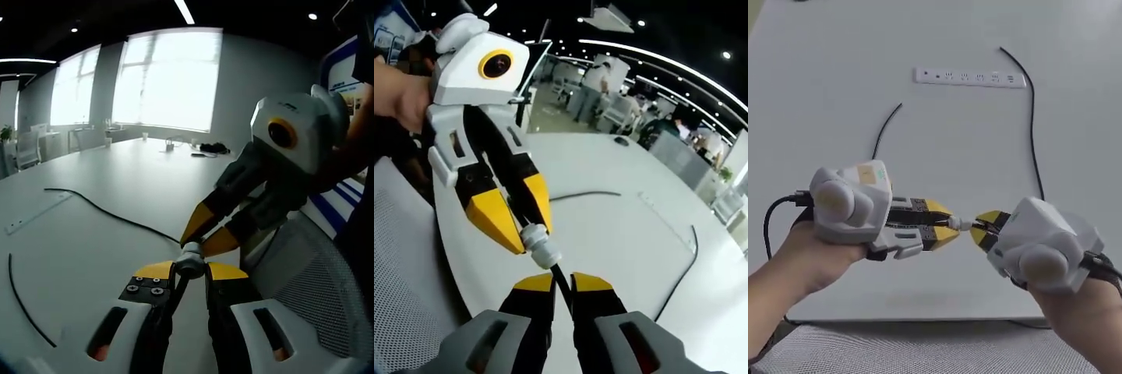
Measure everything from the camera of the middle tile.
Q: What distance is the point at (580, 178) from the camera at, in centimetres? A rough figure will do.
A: 51
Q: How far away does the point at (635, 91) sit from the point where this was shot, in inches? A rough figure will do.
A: 116
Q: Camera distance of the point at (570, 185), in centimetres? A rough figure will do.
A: 47
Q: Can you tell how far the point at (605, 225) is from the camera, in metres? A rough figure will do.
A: 0.38
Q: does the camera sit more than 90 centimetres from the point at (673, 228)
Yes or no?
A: No.
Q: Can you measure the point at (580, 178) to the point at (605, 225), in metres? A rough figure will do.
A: 0.18
